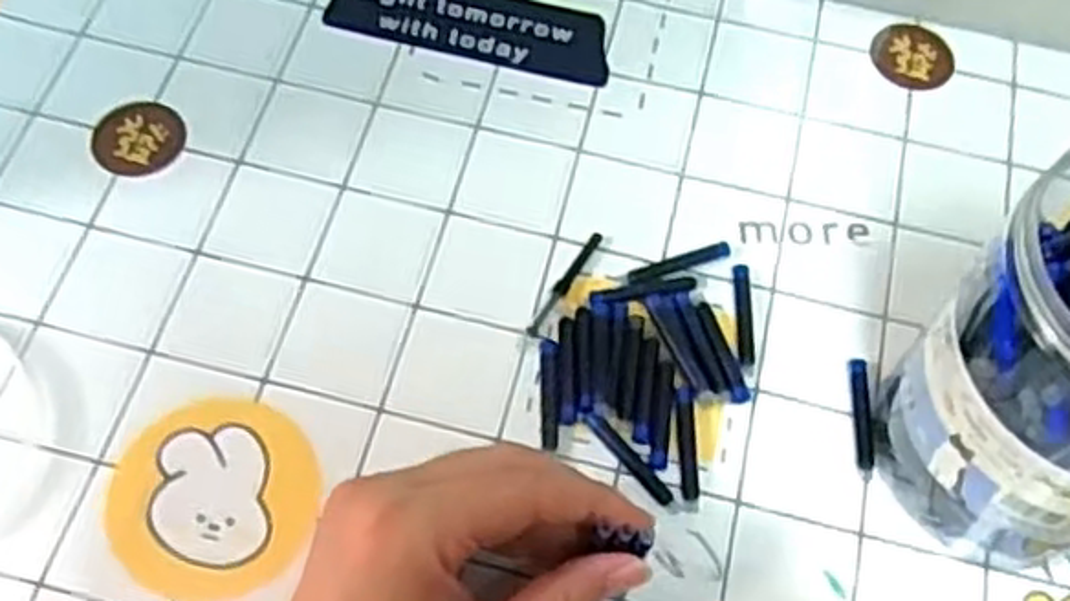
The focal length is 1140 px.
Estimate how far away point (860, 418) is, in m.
0.46
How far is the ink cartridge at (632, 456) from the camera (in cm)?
44.2
